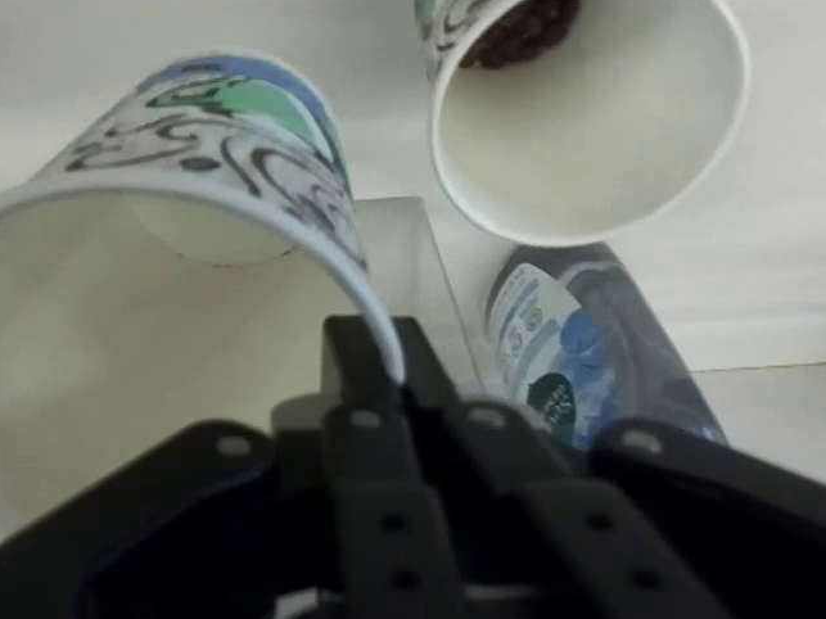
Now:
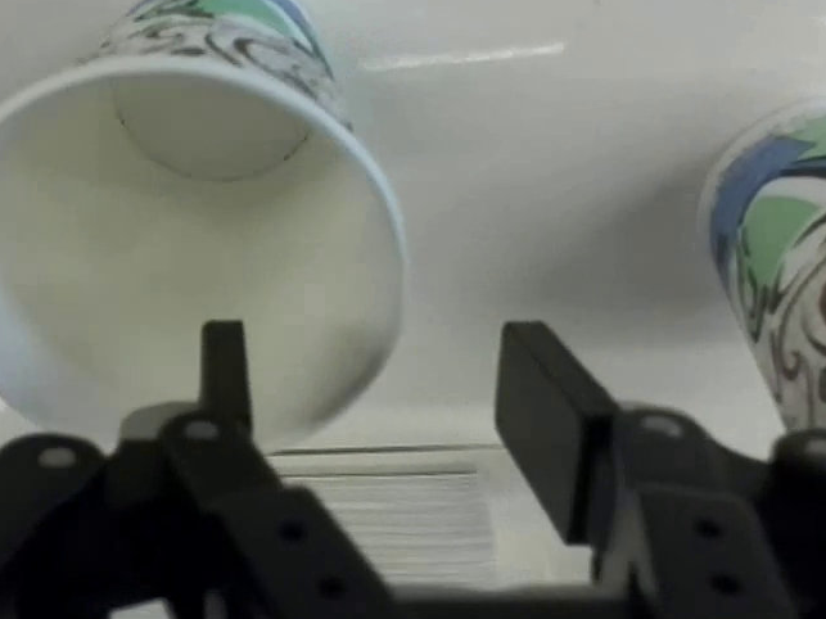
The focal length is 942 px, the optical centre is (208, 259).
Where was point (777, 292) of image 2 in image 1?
[431, 22]
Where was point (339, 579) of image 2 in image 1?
on the gripper
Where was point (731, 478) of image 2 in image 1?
on the gripper
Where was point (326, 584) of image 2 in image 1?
on the gripper
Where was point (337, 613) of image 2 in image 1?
on the gripper
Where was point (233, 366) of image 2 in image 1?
on the gripper
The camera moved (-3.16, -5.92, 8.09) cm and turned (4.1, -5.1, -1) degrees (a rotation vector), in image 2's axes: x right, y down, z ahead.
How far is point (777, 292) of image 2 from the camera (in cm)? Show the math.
In image 1: (431, 22)
Lens distortion: small
Without the rotation = (431, 22) rotated by (-4.1, 5.1, 1) degrees = (521, 92)
Parallax in x = 521 - 777 = -256 px
Pixels from centre = 521 - 208 = 313 px
Depth = (focal length × move right - pixels from centre × move ahead) / parallax = (942 × (-3.16) - 313 × 8.09) / (-256) = (-2976.72 - 2532.17) / (-256) = -5508.89 / (-256) = 21.5 cm
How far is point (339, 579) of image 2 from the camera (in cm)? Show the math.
In image 1: it moves with the camera, so can't triangulate
Estimated depth ≈ 8.9 cm
